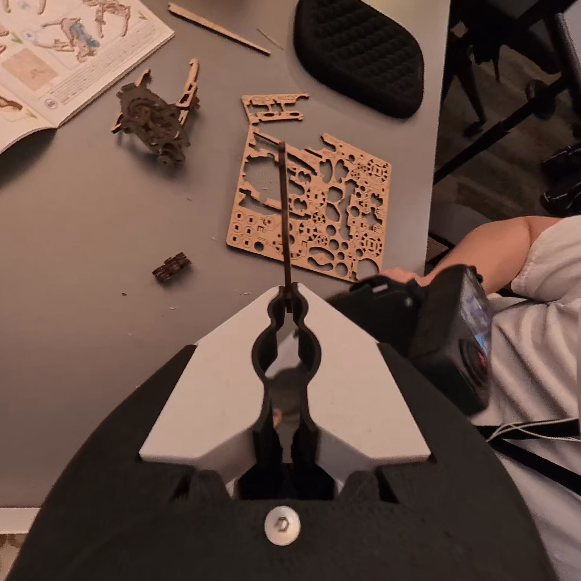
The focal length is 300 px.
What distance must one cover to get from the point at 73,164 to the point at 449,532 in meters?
0.331

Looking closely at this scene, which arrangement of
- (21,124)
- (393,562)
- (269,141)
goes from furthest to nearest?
1. (269,141)
2. (21,124)
3. (393,562)

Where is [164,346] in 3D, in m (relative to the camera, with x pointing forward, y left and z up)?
(0.256, 0.108, -0.049)

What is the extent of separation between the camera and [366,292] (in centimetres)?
22.2

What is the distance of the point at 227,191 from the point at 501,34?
53.66 inches

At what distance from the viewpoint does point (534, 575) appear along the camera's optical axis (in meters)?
0.044

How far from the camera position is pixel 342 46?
1.249ft

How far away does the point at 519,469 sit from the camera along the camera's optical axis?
300 mm

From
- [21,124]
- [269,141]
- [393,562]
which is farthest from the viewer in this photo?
[269,141]

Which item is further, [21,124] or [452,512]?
[21,124]

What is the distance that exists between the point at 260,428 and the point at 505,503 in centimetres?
5.0

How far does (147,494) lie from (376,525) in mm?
43

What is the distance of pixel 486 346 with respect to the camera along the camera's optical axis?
0.158m

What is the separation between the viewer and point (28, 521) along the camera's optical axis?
0.184 metres

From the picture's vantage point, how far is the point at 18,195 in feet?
0.794

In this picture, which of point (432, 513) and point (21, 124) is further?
point (21, 124)

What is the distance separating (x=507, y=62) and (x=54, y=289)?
8.457 ft

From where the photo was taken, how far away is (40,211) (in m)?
0.245

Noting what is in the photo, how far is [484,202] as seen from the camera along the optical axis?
63.92 inches

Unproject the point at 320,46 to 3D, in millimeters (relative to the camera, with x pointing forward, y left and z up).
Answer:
(368, -34, 273)

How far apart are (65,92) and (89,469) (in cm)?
32.5

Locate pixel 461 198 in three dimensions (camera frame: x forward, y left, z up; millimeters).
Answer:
(1561, -857, 450)
